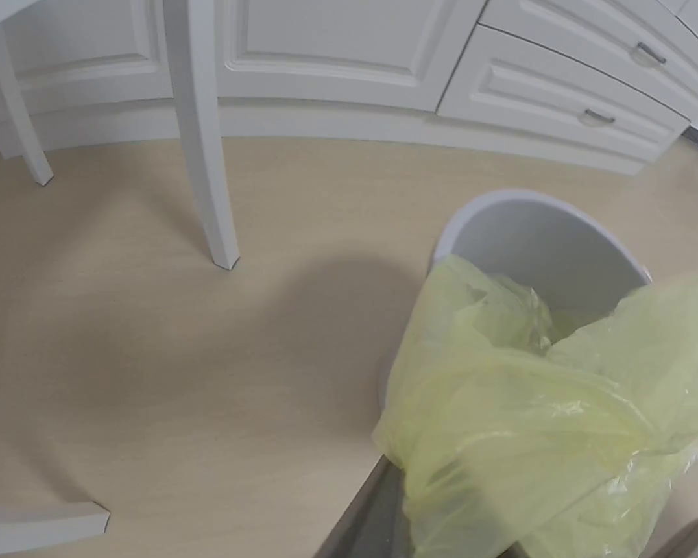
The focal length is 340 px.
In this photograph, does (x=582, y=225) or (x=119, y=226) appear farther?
(x=119, y=226)

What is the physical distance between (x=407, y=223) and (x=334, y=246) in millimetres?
128

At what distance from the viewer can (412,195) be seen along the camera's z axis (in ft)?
1.83

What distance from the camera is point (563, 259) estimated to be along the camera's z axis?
0.27m

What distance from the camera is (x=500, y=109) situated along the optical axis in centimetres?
55.8

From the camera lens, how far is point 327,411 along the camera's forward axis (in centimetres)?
36.3

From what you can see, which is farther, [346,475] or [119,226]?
[119,226]

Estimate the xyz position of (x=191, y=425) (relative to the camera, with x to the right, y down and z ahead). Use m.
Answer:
(-0.171, 0.153, 0.333)

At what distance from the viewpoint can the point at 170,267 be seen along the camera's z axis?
0.42 metres

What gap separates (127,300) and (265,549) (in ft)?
1.04

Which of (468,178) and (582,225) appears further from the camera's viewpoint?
(468,178)

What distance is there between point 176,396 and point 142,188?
312 mm

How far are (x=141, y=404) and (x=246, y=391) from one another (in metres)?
0.12

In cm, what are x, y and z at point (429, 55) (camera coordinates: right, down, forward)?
(11.2, -35.1, 45.4)

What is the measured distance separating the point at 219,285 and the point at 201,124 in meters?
0.22

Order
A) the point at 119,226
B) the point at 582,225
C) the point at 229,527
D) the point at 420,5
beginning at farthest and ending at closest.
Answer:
1. the point at 119,226
2. the point at 420,5
3. the point at 229,527
4. the point at 582,225

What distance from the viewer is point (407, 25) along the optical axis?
0.41 m

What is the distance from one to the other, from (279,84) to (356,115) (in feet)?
0.48

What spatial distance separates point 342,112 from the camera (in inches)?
21.41

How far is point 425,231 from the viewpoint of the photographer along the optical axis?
520 mm

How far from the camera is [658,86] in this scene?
1.596 feet

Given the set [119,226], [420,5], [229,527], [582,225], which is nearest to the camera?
[582,225]

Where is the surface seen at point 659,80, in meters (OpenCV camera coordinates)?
(0.665, -0.457, 0.471)
